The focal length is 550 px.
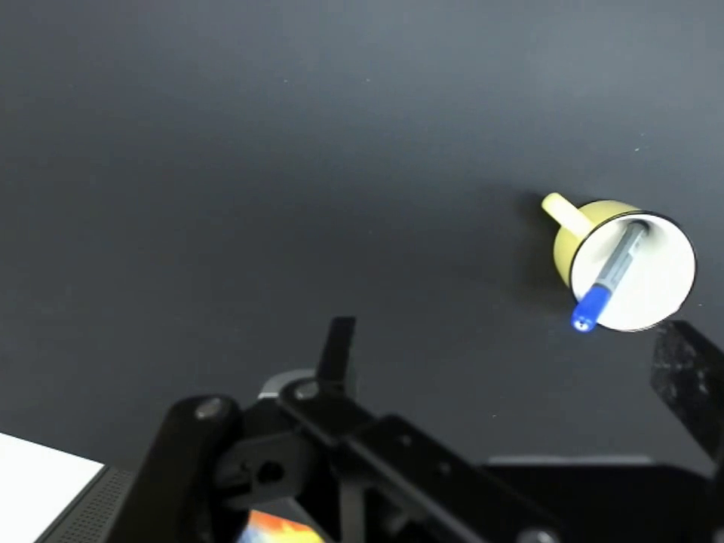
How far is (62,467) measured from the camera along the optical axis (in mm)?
1307

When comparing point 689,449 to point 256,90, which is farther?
point 689,449

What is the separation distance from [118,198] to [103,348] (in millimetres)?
157

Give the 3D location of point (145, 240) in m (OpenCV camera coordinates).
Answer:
(-0.204, -0.030, 0.543)

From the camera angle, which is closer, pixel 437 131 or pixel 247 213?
pixel 437 131

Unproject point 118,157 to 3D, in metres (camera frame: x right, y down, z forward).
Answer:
(-0.219, -0.104, 0.523)

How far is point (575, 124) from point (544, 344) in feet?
0.68

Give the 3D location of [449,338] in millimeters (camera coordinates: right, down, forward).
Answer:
(85, 66, 533)

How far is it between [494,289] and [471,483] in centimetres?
44.6

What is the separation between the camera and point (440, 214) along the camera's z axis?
0.50m

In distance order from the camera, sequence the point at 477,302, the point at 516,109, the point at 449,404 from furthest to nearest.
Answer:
1. the point at 449,404
2. the point at 477,302
3. the point at 516,109

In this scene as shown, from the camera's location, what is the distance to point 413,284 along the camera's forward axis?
0.52m

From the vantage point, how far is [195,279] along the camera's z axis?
0.55 m

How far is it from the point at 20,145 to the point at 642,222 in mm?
560

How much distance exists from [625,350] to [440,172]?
9.74 inches

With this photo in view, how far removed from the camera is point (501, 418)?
55.1 centimetres

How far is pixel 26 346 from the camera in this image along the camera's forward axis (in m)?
0.60

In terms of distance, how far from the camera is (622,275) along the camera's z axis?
42.7 cm

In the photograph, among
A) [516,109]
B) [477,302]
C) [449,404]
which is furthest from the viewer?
[449,404]

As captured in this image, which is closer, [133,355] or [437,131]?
[437,131]

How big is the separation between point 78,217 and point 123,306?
0.09 m

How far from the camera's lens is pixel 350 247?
1.700ft

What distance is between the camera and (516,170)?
0.48 meters
